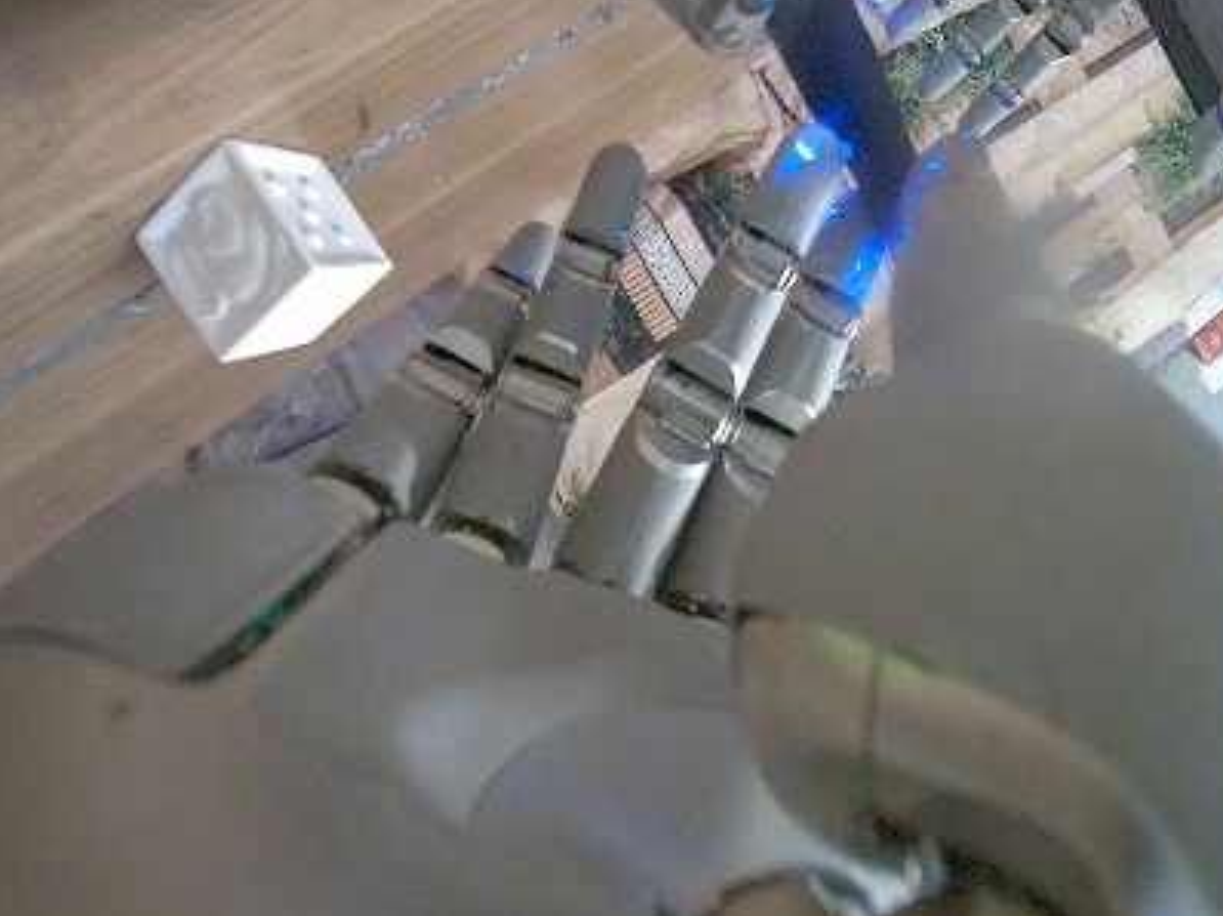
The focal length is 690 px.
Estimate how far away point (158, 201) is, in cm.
23.9
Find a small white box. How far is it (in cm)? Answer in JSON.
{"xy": [259, 244], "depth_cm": 23.9}
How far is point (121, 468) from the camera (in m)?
0.45
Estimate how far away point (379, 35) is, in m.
0.24
